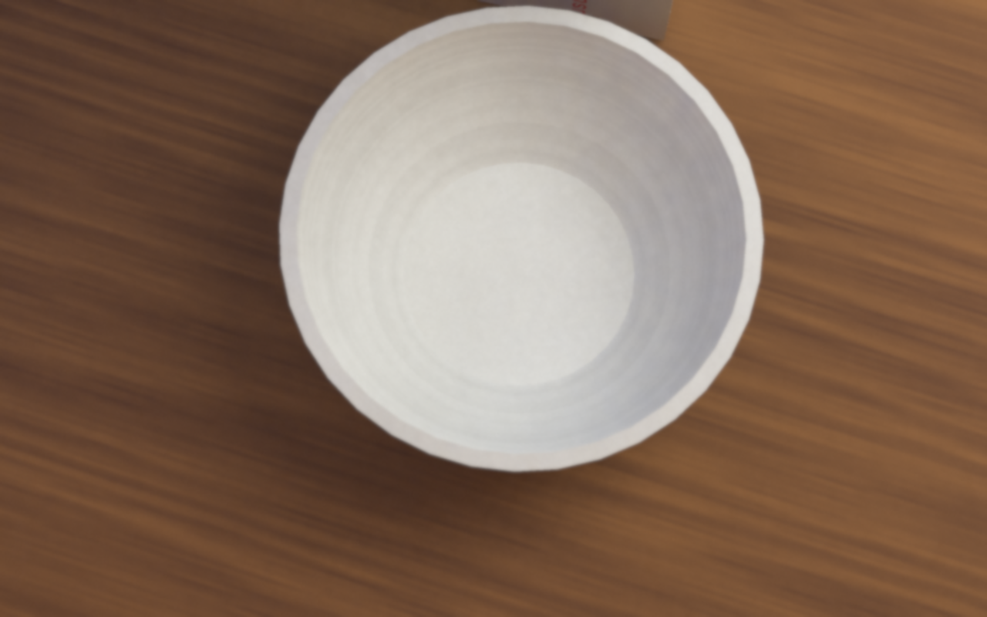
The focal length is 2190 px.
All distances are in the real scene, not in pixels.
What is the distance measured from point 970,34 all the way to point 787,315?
6.9cm

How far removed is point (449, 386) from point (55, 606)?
0.274 feet

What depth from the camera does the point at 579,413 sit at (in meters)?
0.402

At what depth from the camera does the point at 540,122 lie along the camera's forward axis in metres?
0.418

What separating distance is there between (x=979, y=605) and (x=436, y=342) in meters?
0.112

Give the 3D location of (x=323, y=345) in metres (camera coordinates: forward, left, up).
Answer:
(0.385, 0.030, -0.006)

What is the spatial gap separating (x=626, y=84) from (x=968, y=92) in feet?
0.237

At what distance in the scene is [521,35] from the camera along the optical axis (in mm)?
403

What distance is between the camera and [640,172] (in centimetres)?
41.5

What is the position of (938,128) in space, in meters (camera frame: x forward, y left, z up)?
(0.428, -0.087, 0.035)

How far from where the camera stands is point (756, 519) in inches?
16.11

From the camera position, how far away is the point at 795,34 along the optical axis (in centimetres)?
43.3

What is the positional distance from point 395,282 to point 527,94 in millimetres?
44

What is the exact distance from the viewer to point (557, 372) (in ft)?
1.350

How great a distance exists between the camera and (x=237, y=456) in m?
0.411

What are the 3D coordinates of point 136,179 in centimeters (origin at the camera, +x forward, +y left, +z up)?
(42.5, 6.9, 2.5)

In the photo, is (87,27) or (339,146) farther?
(87,27)

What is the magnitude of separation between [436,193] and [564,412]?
50mm

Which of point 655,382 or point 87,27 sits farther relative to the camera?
point 87,27

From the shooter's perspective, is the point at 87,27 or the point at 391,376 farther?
the point at 87,27

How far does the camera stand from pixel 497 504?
410 mm
